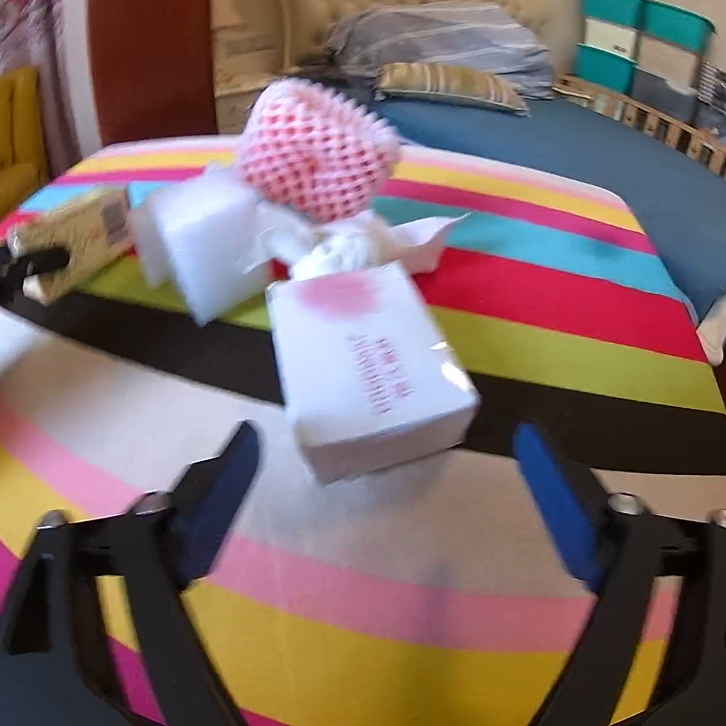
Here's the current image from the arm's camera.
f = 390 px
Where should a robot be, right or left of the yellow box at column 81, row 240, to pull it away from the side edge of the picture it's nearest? right
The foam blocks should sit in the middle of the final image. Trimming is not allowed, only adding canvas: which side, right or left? left
